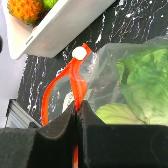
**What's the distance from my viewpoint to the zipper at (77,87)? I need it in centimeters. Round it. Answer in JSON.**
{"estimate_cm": 15}

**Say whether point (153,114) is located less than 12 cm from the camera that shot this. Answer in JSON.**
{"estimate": false}

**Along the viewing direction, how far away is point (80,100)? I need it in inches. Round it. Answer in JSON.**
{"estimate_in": 5}

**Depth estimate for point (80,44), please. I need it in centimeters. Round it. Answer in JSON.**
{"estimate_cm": 48}

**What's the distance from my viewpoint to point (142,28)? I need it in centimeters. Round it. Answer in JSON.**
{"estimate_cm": 36}

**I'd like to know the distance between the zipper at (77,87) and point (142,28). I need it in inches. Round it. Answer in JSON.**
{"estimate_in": 11}

